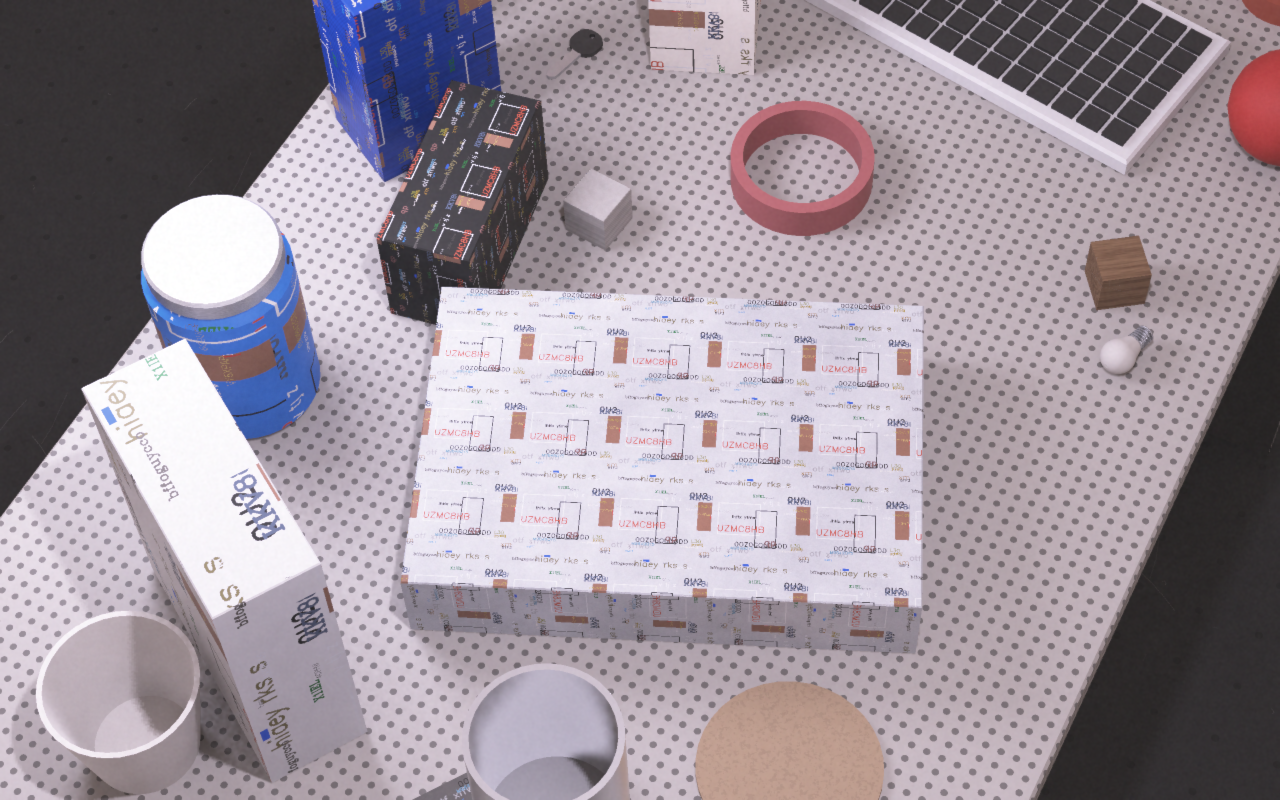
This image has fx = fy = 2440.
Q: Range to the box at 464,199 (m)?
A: 1.47 meters
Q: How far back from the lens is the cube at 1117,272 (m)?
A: 1.49 meters
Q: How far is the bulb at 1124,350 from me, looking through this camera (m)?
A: 1.47 meters
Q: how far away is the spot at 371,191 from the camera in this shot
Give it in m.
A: 1.58 meters
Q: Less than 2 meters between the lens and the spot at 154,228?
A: yes
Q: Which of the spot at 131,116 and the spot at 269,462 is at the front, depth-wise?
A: the spot at 269,462
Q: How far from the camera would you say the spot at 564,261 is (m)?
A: 1.54 meters
